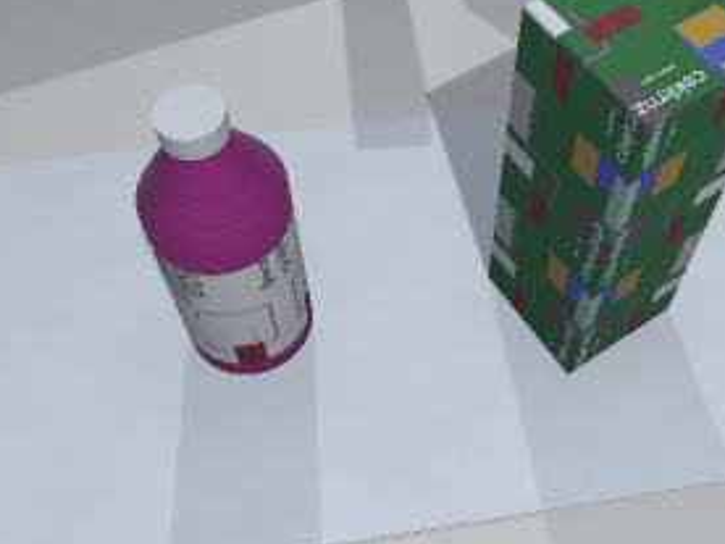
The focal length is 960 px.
Prompt: For the bottle at (224, 235) and the spot at (634, 27), which is farther from the camera?
Response: bottle at (224, 235)

Prompt: which one is more distant the spot at (248, 258) or the spot at (592, 9)
Response: spot at (248, 258)

Prompt: If you stretched a string from the spot at (248, 258) straight to the bottle at (224, 235), how long would it be? (in metres) Number only.
Response: 0.020

Prompt: What is the Euclidean distance between the spot at (526, 38) and the spot at (668, 306)? (in metres) Number only.
Response: 0.222

Prompt: For this image, determine the depth of the spot at (592, 314). (in metres) Number only.
Response: 0.470

Prompt: Judge whether the spot at (668, 306) lies more than 1.3 m away from the camera.
Response: No

Prompt: please estimate depth for the spot at (526, 38)
(in metres) Number only.
Response: 0.384

Prompt: the depth at the spot at (482, 182)? (in metres) Number only.
Response: 0.595

